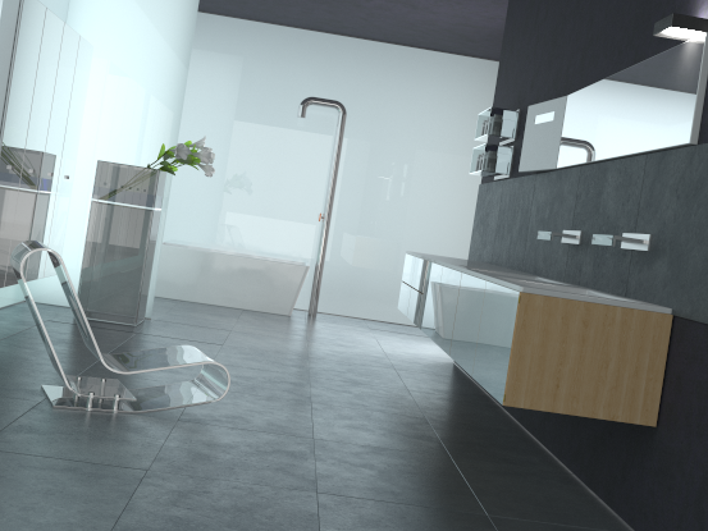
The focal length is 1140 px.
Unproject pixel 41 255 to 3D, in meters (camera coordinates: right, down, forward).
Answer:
(-2.75, -0.09, 10.11)

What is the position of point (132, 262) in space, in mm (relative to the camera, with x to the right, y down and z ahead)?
(-2073, -27, 10732)

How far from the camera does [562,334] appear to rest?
17.2 ft

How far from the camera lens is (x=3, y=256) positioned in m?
8.79

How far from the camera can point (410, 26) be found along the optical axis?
13930 millimetres

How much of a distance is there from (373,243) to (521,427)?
7.60m

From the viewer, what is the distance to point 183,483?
511 cm

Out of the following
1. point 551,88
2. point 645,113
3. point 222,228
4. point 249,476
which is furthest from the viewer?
point 222,228

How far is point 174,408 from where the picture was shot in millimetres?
6589

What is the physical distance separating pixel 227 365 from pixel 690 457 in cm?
489

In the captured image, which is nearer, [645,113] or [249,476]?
[249,476]

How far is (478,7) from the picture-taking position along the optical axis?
39.9ft

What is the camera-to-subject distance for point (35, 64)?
347 inches

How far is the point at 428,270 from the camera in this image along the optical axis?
8.83 m

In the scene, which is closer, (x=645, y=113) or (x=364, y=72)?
(x=645, y=113)

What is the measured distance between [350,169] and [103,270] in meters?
5.39

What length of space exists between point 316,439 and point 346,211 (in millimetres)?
9049

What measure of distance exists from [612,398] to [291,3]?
30.9ft

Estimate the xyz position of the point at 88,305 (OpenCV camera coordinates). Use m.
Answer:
(-2.48, 0.37, 10.74)

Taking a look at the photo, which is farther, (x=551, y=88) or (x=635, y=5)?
(x=551, y=88)

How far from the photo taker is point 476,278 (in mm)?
6473

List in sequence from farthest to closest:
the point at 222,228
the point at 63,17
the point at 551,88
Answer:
the point at 222,228
the point at 63,17
the point at 551,88

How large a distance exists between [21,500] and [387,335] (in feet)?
30.6
